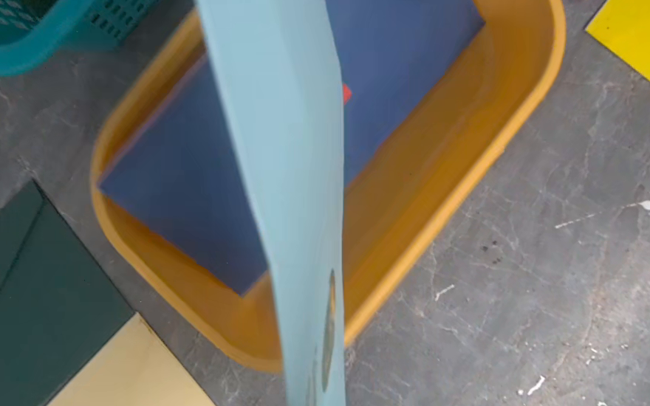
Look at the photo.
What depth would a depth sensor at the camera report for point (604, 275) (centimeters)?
31.3
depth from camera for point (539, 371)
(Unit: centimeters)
31.3
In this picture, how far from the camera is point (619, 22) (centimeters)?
31.3
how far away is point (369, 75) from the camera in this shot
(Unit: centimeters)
28.2
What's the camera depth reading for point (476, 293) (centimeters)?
31.3
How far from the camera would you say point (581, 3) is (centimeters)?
31.4
